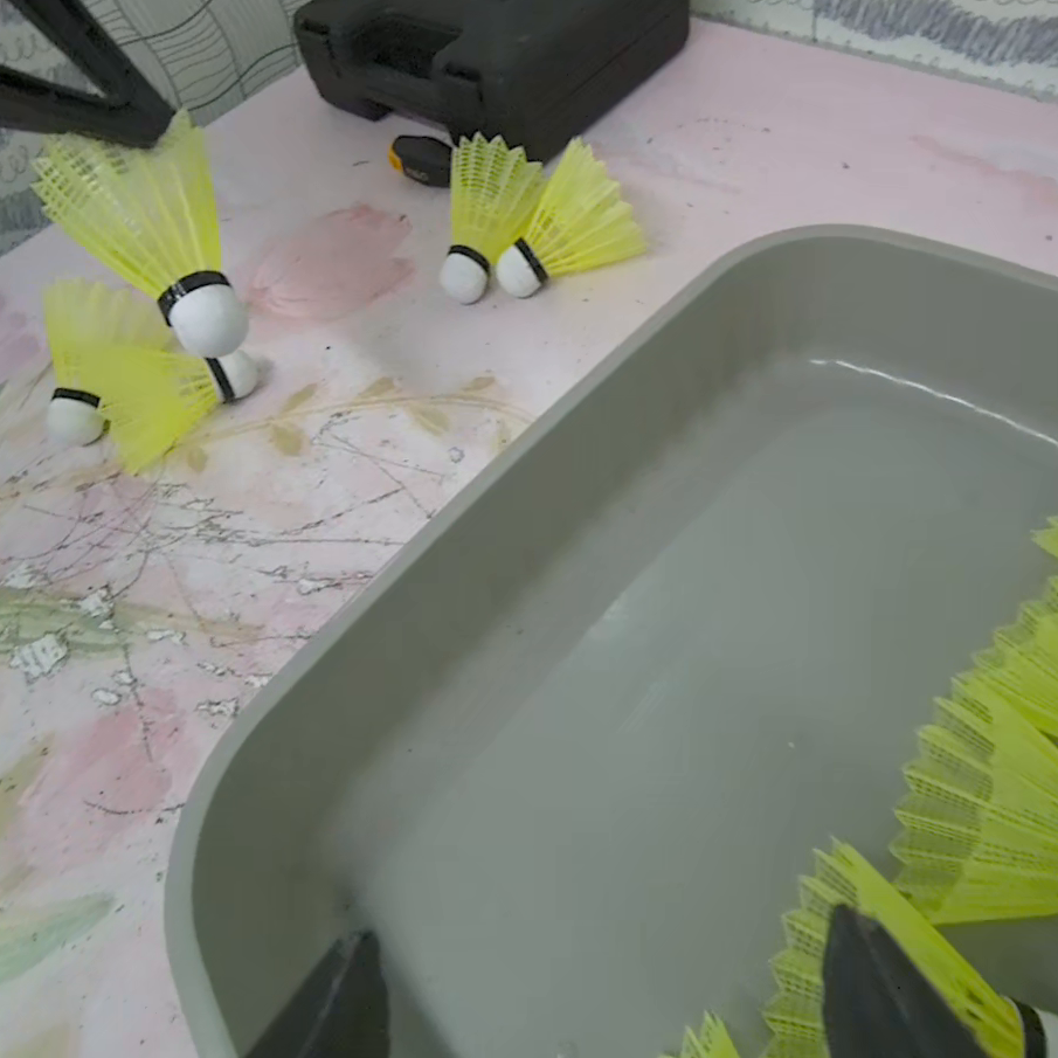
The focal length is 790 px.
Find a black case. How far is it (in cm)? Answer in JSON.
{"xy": [511, 22], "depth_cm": 49.5}
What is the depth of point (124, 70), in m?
0.266
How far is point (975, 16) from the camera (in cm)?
49.5
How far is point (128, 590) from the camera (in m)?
0.370
